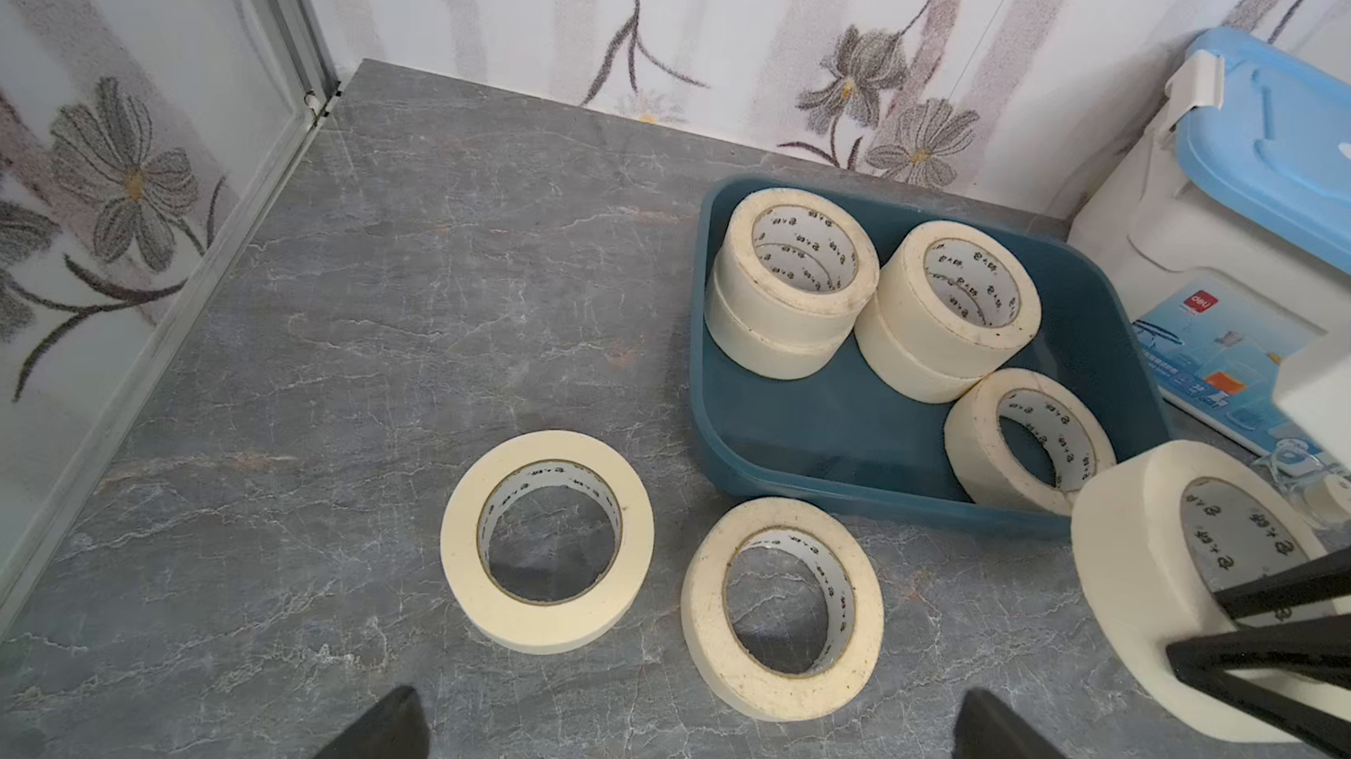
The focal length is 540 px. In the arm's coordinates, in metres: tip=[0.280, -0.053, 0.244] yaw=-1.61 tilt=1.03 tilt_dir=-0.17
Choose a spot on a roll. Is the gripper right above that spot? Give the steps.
Roll: at (554, 459)
Spot straight below the gripper: (592, 747)
Offset right in the picture ≈ -0.037 m
Offset up in the picture ≈ 0.139 m
Picture right, in the arm's axes = (cos(yaw), sin(yaw)) = (cos(-1.61), sin(-1.61)) = (-0.039, -0.999)
Picture up, in the arm's axes = (-sin(yaw), cos(yaw)) = (0.999, -0.039)
Move = offset right × picture right + offset up × picture up = -0.037 × (-0.039, -0.999) + 0.139 × (0.999, -0.039) = (0.140, 0.032) m
New position = tip + move = (0.280, -0.053) + (0.140, 0.032) = (0.420, -0.021) m
Distance to move = √(0.140² + 0.032²) = 0.144 m
Lined up (within 0.02 m)? 0.144 ≥ 0.02, so no
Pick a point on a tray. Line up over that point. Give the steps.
Tray: at (825, 438)
Spot straight below the gripper: (592, 747)
Offset right in the picture ≈ 0.156 m
Offset up in the picture ≈ 0.188 m
Picture right, in the arm's axes = (cos(yaw), sin(yaw)) = (cos(-1.61), sin(-1.61)) = (-0.039, -0.999)
Picture up, in the arm's axes = (-sin(yaw), cos(yaw)) = (0.999, -0.039)
Move = offset right × picture right + offset up × picture up = 0.156 × (-0.039, -0.999) + 0.188 × (0.999, -0.039) = (0.182, -0.163) m
New position = tip + move = (0.280, -0.053) + (0.182, -0.163) = (0.462, -0.216) m
Distance to move = √(0.182² + (-0.163)²) = 0.244 m
Lined up already (within 0.02 m)? 0.244 ≥ 0.02, so no
